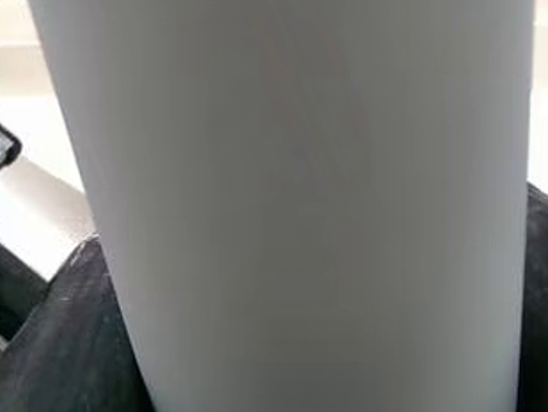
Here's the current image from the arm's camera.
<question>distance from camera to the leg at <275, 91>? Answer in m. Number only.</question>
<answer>0.049</answer>
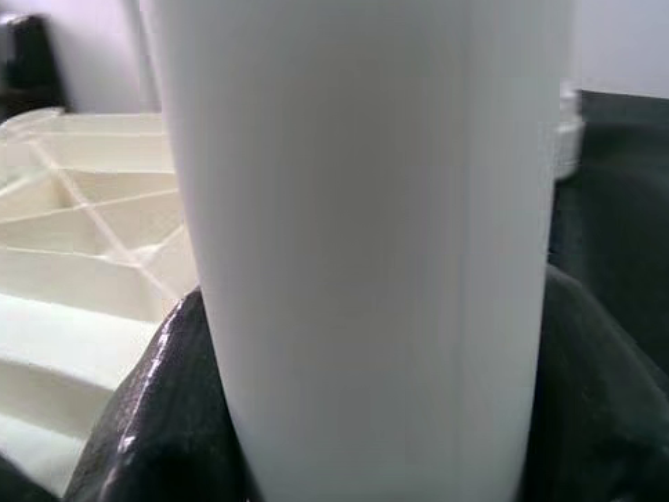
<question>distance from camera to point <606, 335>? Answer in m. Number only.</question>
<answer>0.065</answer>
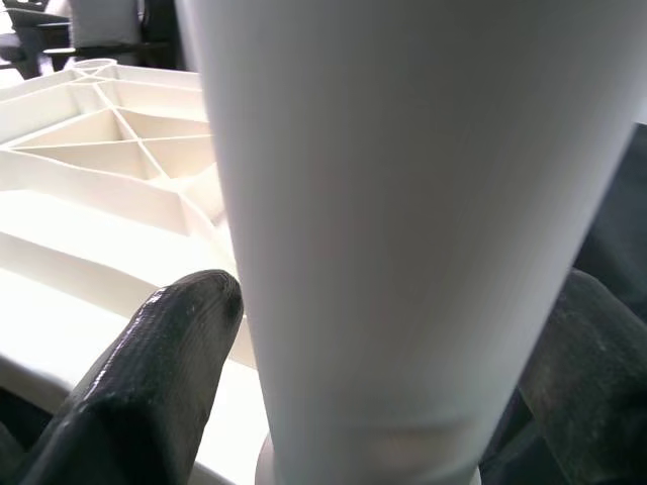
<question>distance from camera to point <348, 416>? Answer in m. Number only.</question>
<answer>0.063</answer>
